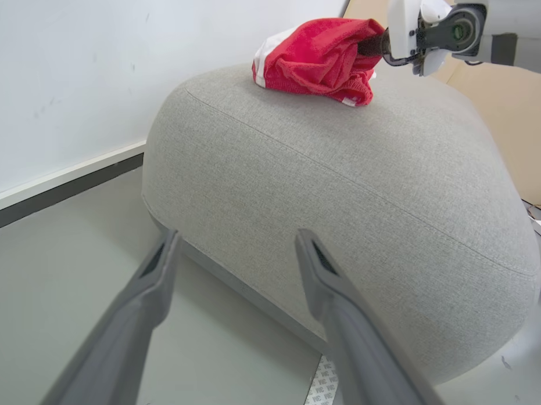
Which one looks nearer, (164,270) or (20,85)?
(164,270)

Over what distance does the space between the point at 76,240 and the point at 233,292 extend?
0.321m

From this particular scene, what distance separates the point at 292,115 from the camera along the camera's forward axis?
382 mm

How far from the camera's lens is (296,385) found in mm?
449

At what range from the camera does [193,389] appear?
0.387 metres

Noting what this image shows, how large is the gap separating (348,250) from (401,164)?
0.407ft

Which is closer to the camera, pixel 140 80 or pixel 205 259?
pixel 205 259

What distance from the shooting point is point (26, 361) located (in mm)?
324

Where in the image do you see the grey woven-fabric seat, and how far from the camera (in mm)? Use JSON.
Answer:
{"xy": [353, 187], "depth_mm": 342}

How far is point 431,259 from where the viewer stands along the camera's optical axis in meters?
0.324

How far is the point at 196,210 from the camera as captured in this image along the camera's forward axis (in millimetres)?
412

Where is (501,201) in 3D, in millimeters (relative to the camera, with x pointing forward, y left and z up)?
(375, -281, 1)

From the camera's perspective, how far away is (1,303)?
0.362m

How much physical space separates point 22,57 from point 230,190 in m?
0.370

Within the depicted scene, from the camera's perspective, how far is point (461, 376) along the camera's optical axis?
1.926 feet

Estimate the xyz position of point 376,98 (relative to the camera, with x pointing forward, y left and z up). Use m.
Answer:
(0.480, -0.166, 0.165)

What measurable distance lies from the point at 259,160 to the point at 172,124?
14.1 centimetres

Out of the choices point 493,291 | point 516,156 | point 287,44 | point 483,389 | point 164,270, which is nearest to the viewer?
point 164,270
